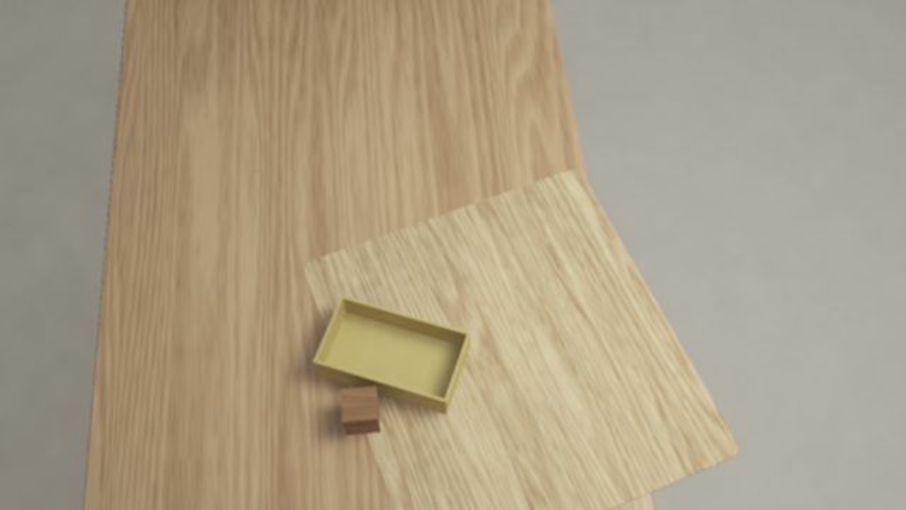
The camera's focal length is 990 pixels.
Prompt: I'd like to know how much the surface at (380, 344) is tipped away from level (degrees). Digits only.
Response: 0

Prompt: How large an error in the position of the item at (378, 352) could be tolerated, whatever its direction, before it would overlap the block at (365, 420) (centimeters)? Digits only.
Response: 0.6

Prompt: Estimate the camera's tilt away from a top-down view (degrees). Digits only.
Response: 30

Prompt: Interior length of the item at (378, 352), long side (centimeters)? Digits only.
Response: 12.4

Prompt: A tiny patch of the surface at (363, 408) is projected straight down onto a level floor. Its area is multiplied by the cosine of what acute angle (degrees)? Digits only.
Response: 0

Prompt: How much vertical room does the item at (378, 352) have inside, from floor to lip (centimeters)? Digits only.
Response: 2.9

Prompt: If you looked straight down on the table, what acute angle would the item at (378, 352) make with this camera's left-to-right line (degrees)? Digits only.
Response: 18

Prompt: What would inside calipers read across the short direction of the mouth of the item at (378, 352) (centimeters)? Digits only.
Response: 6.8

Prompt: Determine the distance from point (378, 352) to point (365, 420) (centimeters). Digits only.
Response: 8.7

